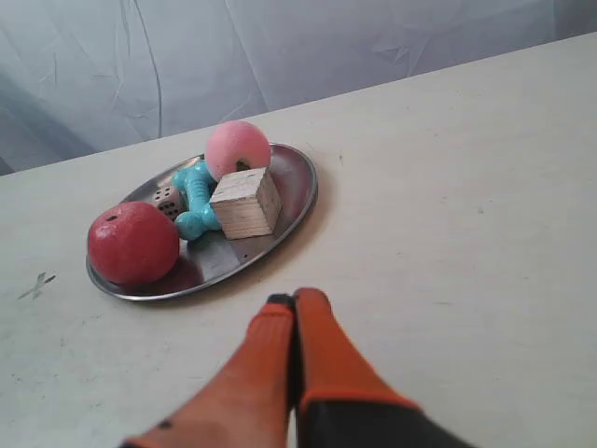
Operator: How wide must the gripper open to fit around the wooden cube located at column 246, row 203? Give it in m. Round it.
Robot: 0.07 meters
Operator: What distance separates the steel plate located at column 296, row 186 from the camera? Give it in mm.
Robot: 510 millimeters
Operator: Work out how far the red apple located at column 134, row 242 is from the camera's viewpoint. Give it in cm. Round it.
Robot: 42 centimeters
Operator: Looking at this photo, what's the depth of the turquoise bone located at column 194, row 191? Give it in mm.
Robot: 521 millimeters
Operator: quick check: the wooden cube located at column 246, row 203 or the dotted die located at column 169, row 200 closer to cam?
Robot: the wooden cube
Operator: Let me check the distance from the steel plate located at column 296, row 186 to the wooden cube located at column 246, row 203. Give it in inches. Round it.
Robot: 4 inches
